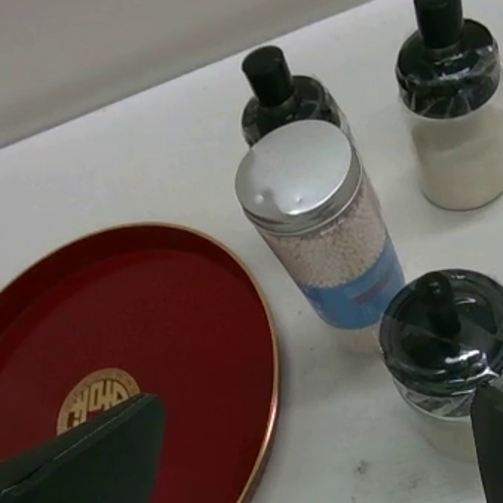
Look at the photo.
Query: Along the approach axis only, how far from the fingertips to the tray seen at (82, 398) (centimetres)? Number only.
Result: 15.8
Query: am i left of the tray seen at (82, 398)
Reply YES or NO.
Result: NO.
